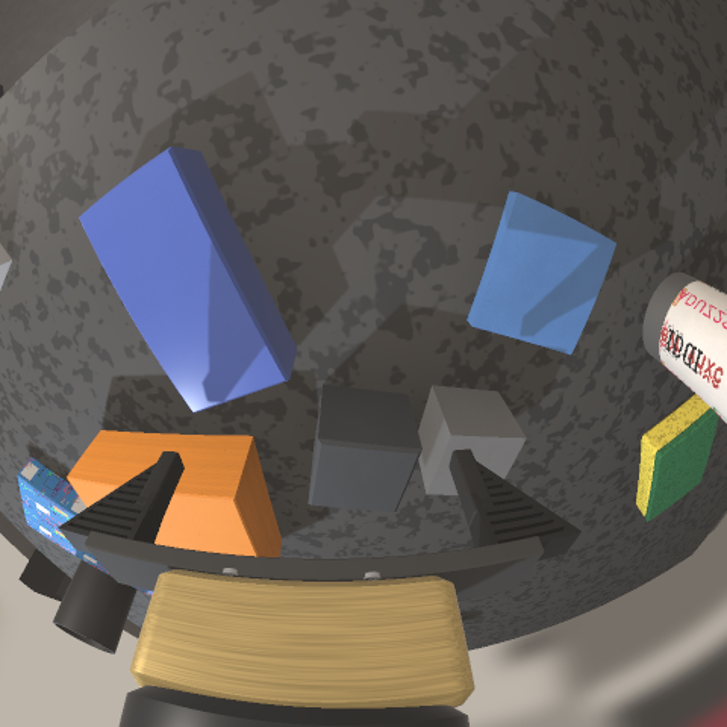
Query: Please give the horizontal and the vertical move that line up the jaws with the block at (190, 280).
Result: left 4.0cm, up 6.2cm
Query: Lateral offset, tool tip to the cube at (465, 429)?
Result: right 6.0cm
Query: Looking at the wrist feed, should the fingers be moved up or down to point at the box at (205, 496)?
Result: down
